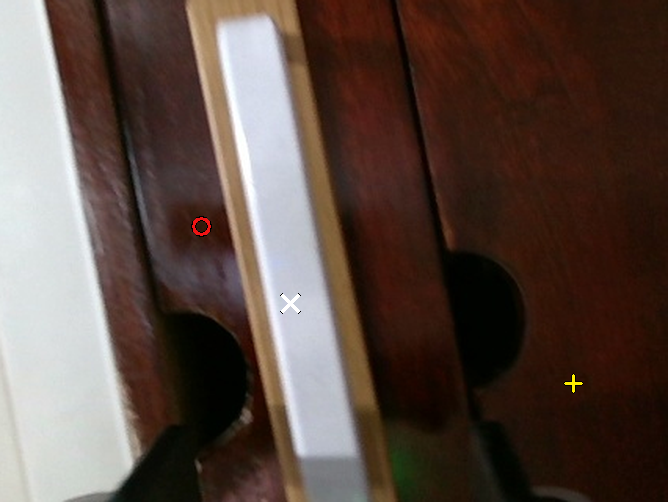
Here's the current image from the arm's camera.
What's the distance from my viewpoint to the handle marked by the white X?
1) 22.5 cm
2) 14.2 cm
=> 2
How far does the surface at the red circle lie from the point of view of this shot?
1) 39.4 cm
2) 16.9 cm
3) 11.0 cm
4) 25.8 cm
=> 2
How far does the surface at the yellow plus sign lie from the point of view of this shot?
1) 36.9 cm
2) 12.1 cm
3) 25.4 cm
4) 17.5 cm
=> 4
